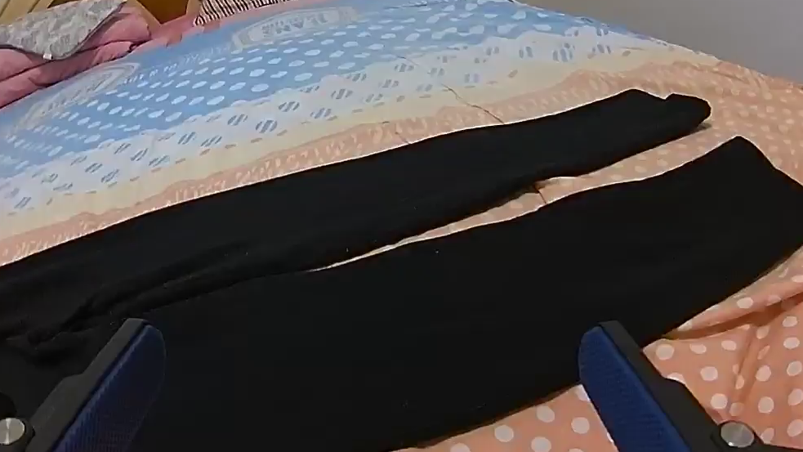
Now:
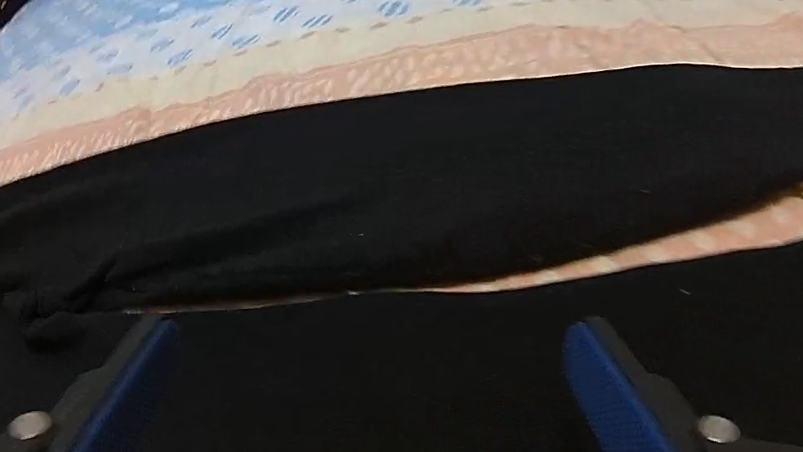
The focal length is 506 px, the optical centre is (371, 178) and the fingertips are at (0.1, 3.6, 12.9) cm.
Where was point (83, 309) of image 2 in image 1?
[79, 329]
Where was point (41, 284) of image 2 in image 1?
[39, 322]
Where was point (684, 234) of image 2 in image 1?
[443, 226]
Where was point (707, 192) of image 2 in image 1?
[459, 200]
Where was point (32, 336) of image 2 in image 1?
[38, 353]
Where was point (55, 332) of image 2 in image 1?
[60, 345]
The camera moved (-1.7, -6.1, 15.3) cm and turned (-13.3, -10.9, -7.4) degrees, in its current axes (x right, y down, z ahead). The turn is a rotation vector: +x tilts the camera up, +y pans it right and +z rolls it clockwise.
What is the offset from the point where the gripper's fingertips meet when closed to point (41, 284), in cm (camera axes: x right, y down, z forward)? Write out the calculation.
In image 1: (39, 322)
Lens distortion: too large to triangulate
Estimated depth ≈ 25.7 cm
Right of the camera ≈ -20.3 cm
Down from the camera ≈ 6.5 cm
From the fingertips = (right, down, depth) - fingertips = (-20.3, 6.5, 25.7) - (0.1, 3.6, 12.9) = (-20.4, 2.9, 12.8) cm
Between the fingers? no
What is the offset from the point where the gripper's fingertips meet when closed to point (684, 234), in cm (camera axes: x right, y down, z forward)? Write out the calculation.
In image 1: (443, 226)
Lens distortion: too large to triangulate
Estimated depth ≈ 20.1 cm
Right of the camera ≈ 14.5 cm
Down from the camera ≈ 2.6 cm
From the fingertips = (right, down, depth) - fingertips = (14.5, 2.6, 20.1) - (0.1, 3.6, 12.9) = (14.4, -1.0, 7.2) cm
Between the fingers? no
